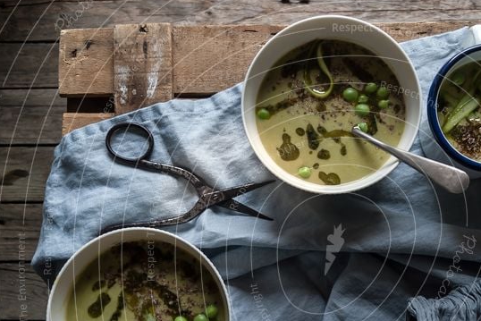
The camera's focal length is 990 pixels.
- length estimate for the vintage scissors: 14.6 cm.
- direct distance the vintage scissors located at 184,173–the large white ceramic bowl located at 65,295: 13.4 cm.
- the vintage scissors z-depth: 79.3 cm.
